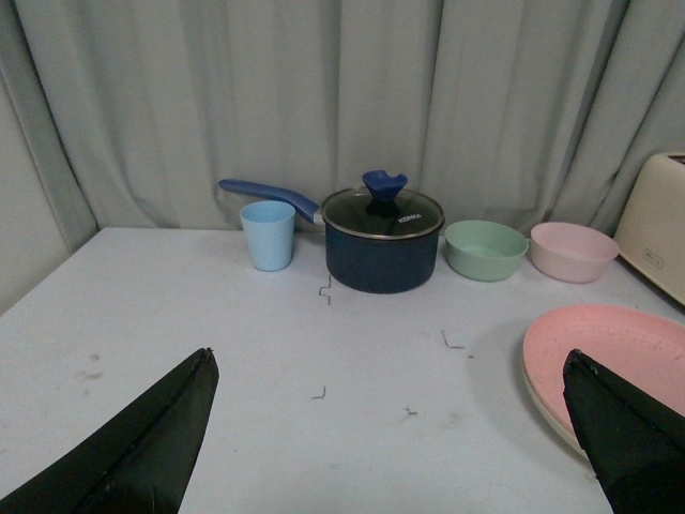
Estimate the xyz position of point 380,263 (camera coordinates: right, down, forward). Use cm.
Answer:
(4.9, 0.1, 55.4)

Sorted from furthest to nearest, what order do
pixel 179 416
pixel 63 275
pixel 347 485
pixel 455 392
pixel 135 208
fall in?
pixel 135 208 → pixel 63 275 → pixel 455 392 → pixel 347 485 → pixel 179 416

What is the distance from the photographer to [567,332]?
482 millimetres

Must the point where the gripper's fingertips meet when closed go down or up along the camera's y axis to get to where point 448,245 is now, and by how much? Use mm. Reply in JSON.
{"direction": "up", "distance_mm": 47}

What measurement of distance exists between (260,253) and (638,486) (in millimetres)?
557

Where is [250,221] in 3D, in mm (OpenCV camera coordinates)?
(-122, -56, 571)

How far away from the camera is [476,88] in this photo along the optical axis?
1.845 ft

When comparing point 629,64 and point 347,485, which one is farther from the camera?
point 629,64

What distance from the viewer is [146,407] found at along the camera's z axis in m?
0.08

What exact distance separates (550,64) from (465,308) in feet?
1.12

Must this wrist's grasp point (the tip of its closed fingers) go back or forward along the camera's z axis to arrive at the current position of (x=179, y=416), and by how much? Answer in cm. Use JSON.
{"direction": "back", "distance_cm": 2.0}

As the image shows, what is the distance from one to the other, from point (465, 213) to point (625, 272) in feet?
0.84

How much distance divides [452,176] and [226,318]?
38.2cm

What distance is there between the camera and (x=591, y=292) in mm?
594

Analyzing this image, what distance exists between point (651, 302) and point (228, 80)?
0.65m

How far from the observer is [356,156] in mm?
628

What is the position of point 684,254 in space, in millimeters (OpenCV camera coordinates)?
(436, -11, 539)

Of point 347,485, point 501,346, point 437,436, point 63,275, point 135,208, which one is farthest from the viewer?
point 135,208

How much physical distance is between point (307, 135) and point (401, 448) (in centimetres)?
43.3

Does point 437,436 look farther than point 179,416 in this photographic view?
Yes

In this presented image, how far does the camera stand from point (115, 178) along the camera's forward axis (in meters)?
0.66

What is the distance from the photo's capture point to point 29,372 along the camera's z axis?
1.490ft

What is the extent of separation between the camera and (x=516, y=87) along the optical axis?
0.57 metres

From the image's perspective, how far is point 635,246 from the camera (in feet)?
2.03

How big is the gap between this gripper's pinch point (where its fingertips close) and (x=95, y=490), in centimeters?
6.1

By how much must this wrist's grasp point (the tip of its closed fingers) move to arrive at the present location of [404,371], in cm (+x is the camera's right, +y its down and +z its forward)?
(5.8, 9.5, 35.9)

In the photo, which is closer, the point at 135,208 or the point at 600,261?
the point at 600,261
